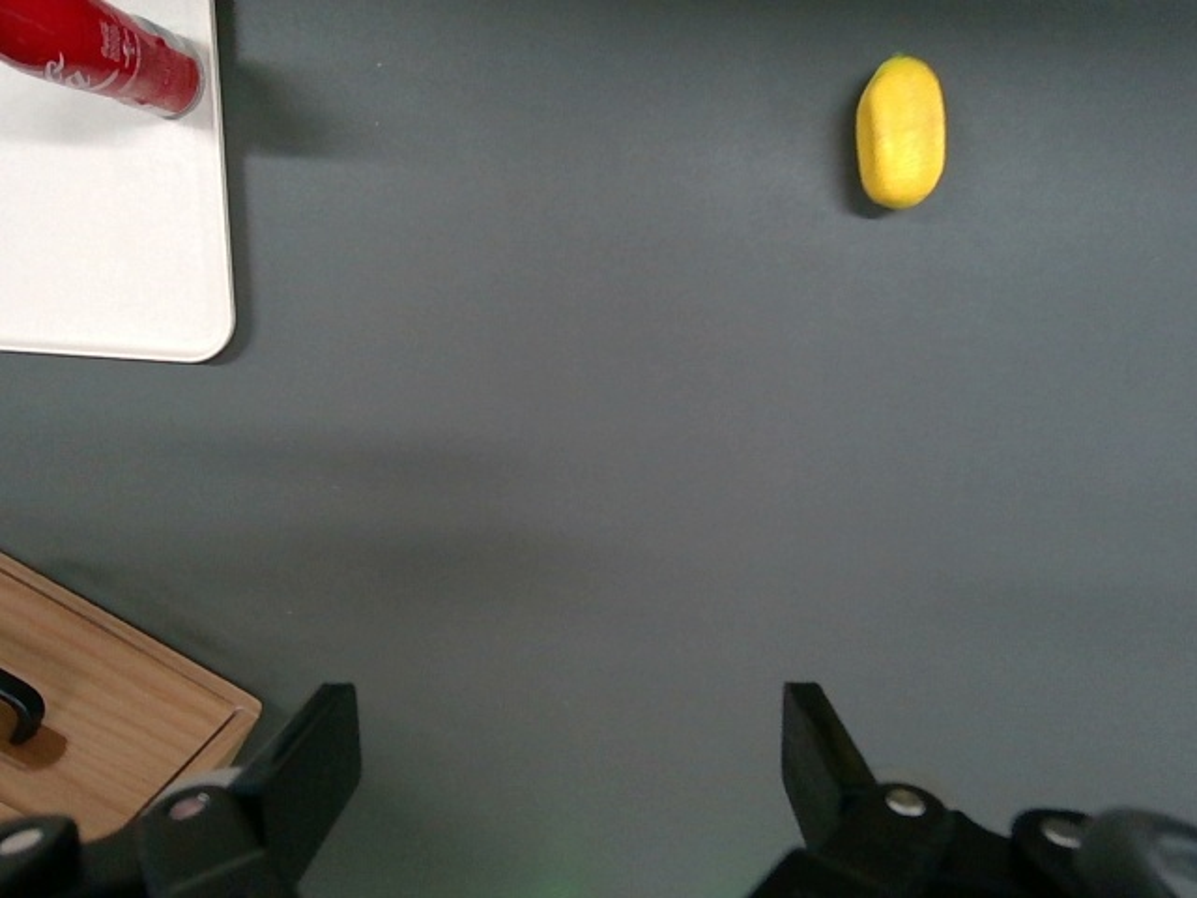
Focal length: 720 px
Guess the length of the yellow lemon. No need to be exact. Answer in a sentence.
It comes to about 8 centimeters.
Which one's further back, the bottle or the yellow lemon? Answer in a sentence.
The yellow lemon is further.
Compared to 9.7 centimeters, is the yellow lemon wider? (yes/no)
No.
